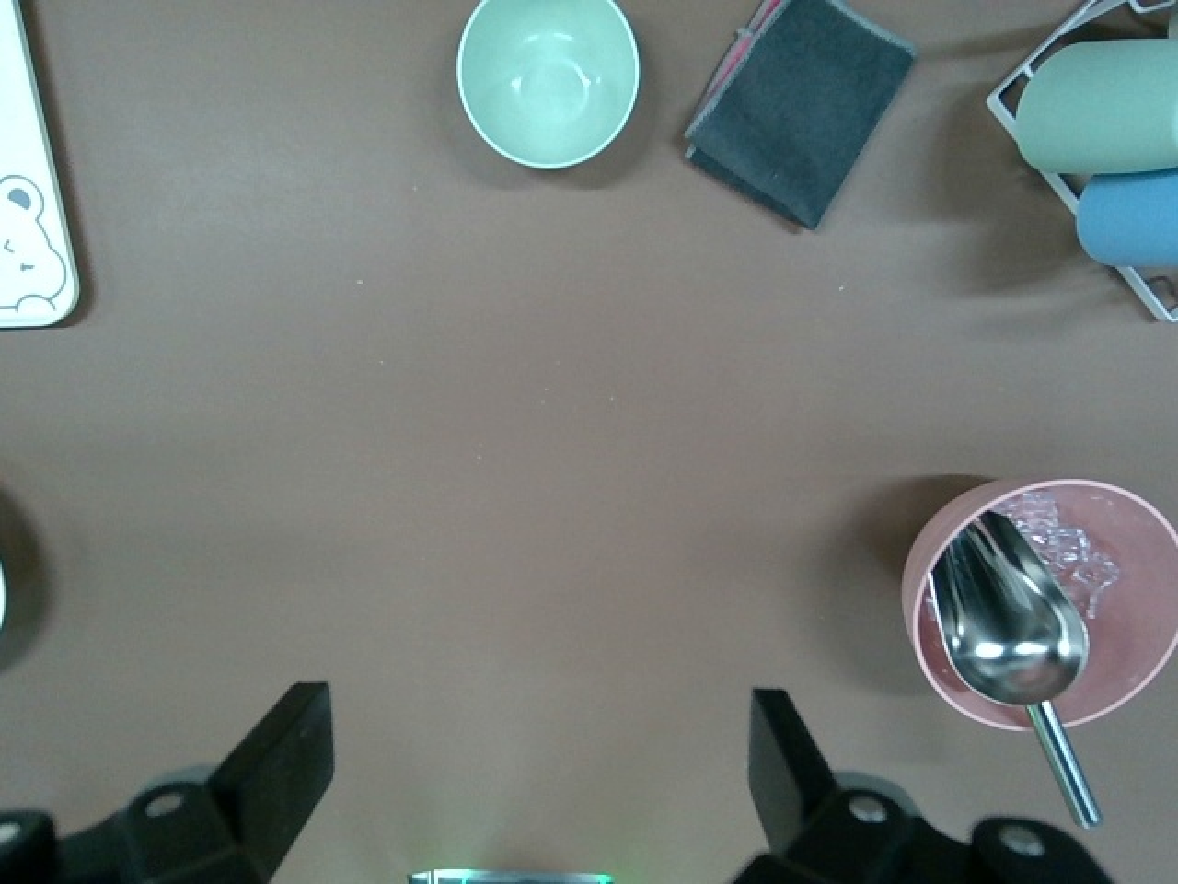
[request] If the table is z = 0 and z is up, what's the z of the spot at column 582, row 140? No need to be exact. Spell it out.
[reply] Two centimetres
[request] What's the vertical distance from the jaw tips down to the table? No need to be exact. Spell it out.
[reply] Forty-one centimetres
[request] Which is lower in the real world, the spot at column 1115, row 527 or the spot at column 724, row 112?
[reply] The spot at column 724, row 112
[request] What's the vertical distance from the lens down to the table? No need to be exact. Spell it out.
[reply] Fifty-six centimetres
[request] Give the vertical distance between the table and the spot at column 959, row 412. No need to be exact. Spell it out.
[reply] Zero centimetres
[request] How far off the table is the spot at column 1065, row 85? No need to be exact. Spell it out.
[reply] Seven centimetres
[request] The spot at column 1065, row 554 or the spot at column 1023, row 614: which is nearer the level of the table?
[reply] The spot at column 1065, row 554
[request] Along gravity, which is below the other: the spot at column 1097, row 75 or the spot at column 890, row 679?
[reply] The spot at column 890, row 679
